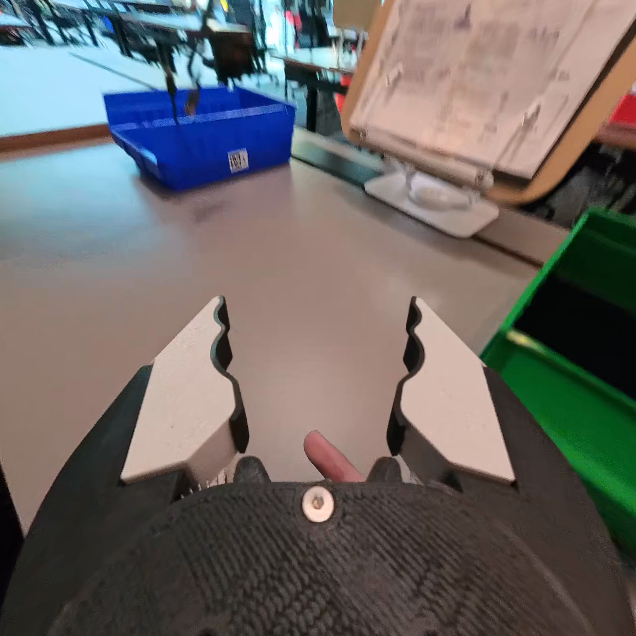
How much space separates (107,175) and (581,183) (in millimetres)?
3450

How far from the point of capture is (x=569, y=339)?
26.7cm

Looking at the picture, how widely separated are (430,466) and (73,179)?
678mm

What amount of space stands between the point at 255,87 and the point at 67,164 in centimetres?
527.3

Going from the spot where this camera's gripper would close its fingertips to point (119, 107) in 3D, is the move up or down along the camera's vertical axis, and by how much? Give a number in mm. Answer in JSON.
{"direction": "up", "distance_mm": 385}

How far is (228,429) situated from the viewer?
0.07 meters

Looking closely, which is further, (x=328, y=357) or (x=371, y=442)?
(x=328, y=357)

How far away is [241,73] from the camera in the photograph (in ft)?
10.23

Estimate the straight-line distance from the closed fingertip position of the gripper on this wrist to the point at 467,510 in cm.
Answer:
11.8

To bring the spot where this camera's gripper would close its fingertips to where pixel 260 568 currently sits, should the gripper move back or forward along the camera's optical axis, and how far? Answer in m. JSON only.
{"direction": "back", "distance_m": 0.111}

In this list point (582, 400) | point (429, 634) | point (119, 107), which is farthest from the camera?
point (119, 107)

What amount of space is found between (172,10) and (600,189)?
4.96 m

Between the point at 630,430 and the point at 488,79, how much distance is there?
1.371 feet

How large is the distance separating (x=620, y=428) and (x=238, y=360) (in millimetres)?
356

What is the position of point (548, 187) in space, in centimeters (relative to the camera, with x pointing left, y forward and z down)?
(-27.7, 32.1, -15.6)

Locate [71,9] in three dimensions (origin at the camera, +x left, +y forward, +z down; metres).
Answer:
(3.126, 3.378, -3.911)

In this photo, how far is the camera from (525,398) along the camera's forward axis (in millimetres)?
254

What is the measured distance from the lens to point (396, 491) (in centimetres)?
5.1

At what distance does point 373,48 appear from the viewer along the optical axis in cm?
41.0

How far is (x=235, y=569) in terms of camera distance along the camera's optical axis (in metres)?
0.04

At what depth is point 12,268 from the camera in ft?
1.04

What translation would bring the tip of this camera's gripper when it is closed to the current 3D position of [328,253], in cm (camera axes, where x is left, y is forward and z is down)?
(-1.5, 23.4, -7.8)

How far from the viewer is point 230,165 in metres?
0.50

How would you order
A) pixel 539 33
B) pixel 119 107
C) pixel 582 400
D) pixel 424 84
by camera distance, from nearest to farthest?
pixel 582 400 → pixel 539 33 → pixel 424 84 → pixel 119 107

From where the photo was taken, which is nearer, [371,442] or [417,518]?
[417,518]

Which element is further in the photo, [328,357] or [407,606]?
[328,357]

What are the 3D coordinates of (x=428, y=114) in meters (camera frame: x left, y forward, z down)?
(-0.155, 0.376, -0.287)
